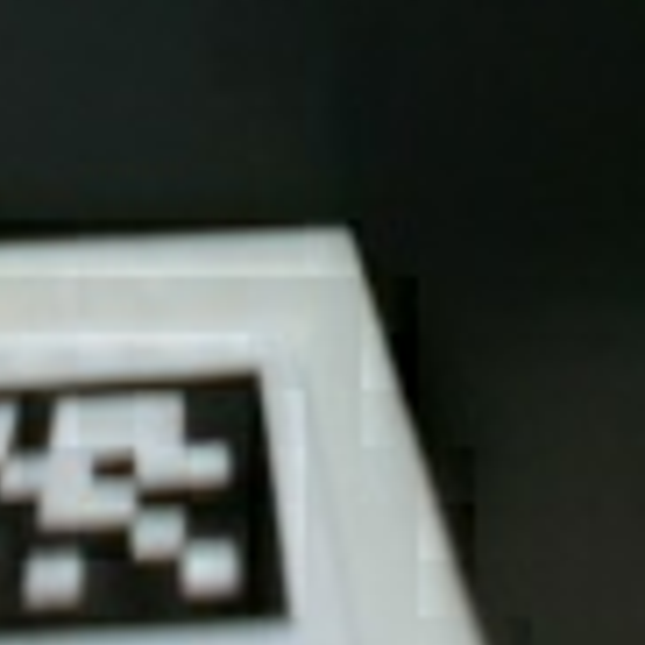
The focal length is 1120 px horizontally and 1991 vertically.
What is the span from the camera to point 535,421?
0.306 feet

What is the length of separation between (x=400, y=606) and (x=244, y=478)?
0.038 ft

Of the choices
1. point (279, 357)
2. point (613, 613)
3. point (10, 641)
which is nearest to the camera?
point (10, 641)

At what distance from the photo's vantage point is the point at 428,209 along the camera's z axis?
0.089 metres

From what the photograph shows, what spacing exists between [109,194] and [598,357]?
40mm

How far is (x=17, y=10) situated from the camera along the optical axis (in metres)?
0.083

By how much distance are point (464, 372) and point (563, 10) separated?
18 millimetres

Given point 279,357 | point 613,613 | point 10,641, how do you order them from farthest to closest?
1. point 613,613
2. point 279,357
3. point 10,641

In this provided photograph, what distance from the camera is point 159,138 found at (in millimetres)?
86

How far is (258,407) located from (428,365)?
24 millimetres

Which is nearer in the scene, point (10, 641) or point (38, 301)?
point (10, 641)

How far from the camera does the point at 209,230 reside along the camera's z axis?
88mm

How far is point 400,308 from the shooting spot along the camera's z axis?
0.090 meters

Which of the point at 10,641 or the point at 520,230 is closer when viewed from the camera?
the point at 10,641

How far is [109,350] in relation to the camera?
2.98 inches

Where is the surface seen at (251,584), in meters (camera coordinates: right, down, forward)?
(-0.004, 0.008, 0.059)

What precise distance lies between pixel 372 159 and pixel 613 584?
0.029 m

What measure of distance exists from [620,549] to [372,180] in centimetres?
2.7

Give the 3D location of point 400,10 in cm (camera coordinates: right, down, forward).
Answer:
(0.6, -1.3, 8.6)

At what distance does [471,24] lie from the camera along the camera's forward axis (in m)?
0.087

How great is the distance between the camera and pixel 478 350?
9.2 centimetres

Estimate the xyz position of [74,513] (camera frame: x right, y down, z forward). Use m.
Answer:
(-0.014, 0.006, 0.062)
